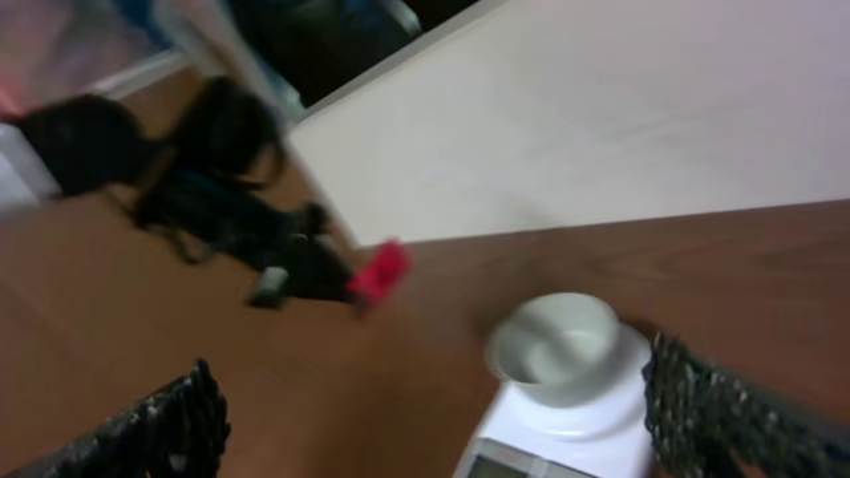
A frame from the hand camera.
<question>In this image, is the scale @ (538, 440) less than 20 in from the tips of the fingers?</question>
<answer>Yes</answer>
